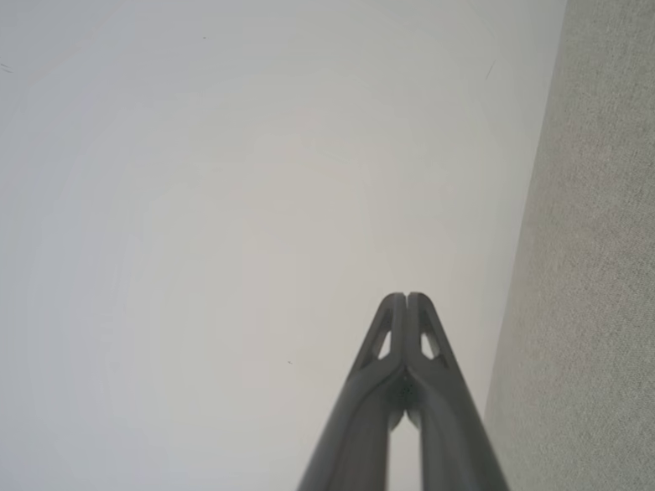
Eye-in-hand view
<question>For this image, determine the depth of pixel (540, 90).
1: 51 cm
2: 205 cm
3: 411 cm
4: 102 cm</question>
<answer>1</answer>
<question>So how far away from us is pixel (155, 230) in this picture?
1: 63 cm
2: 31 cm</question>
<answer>1</answer>
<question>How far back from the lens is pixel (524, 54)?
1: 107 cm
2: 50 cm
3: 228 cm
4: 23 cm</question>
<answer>2</answer>
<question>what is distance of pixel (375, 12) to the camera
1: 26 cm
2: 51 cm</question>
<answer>2</answer>
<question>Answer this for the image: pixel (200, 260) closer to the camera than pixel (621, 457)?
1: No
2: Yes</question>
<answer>1</answer>
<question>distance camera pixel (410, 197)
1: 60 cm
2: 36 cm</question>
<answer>1</answer>
